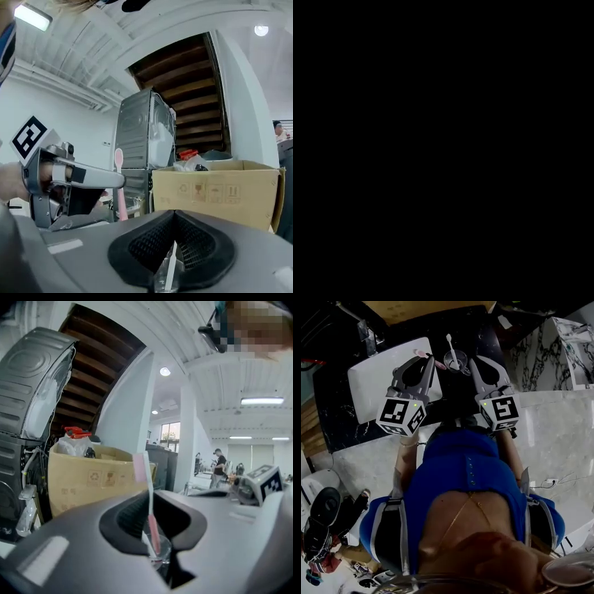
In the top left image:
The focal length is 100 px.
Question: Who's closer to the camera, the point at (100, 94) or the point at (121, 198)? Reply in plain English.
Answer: For the point at (100, 94) versus the point at (121, 198), closer to the camera is the point at (121, 198).

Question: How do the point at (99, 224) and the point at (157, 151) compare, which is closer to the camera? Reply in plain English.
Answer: Between the point at (99, 224) and the point at (157, 151), the one more in the foreground is the point at (99, 224).

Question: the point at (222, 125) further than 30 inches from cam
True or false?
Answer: True

